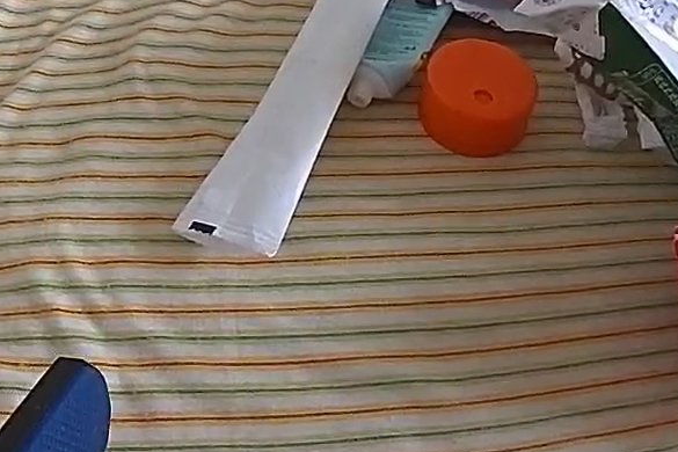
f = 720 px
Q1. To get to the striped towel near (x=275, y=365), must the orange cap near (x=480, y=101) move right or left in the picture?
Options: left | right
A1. left

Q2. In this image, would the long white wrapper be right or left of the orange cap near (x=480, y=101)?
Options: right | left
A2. left

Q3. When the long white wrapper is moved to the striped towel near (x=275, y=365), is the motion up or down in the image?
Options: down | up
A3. down

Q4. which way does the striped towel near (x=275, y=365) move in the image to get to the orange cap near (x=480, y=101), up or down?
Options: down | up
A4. up

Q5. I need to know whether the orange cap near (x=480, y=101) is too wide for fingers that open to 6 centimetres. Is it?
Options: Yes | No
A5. No

